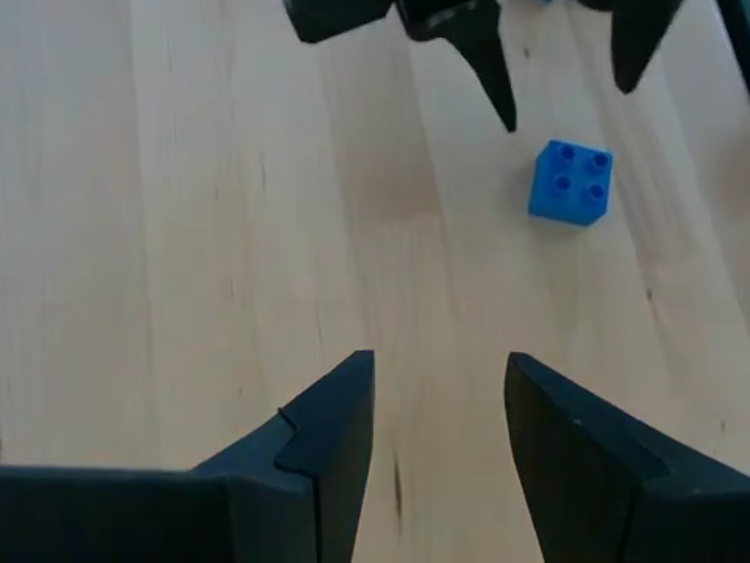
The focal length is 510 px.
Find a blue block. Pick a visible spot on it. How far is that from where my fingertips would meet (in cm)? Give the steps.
Where the fingertips would meet: pixel (437, 375), depth ≈ 11.0 cm
Blue block: pixel (571, 182), depth ≈ 24.1 cm
Forward = object depth - fingertip depth = 24.1 - 11.0 = 13.1 cm
Right of the fingertips ≈ 7.6 cm
Down from the fingertips ≈ -6.9 cm
Distance = sqrt(forward^2 + right^2 + down^2) = sqrt(13.1^2 + 7.6^2 + (-6.9)^2) = 16.6 cm
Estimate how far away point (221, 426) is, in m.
0.222
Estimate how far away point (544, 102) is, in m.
0.273
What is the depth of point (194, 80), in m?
0.258
